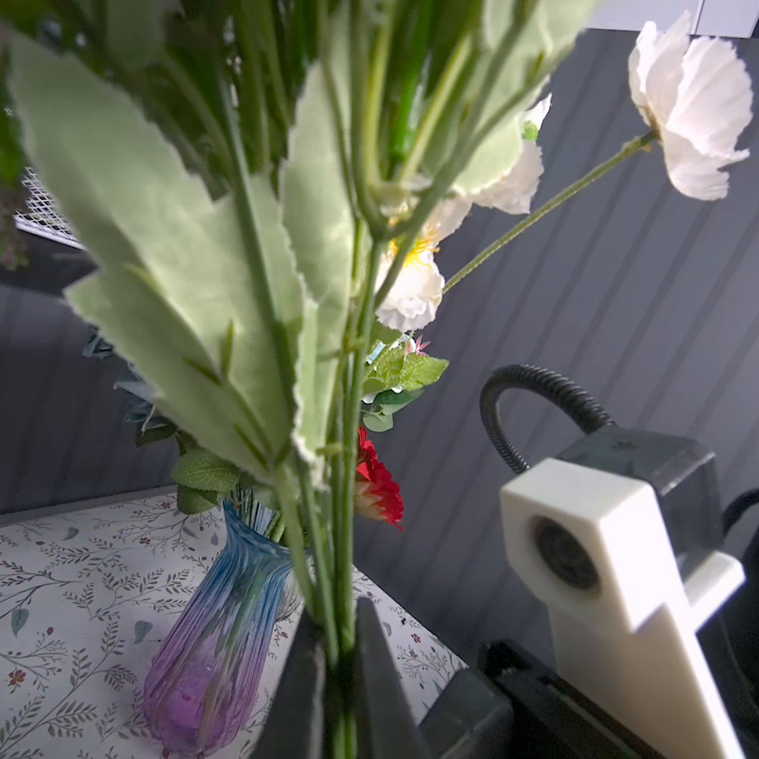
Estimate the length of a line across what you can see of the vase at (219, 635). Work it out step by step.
True size ~ 8.4 cm
Opposite edges: (180, 617), (265, 656)
Size in the image = sqrt((265 - 180)**2 + (656 - 617)**2) = 94 px
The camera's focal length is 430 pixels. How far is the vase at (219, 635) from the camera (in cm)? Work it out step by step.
Distance = focal length * true size / size in the image = 430 * 8.4 / 94 = 38.4 cm
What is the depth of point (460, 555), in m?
0.741
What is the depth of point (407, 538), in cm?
79.3
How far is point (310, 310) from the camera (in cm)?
6.9
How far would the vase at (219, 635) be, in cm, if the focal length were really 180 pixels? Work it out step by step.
Distance = focal length * true size / size in the image = 180 * 8.4 / 94 = 16.1 cm
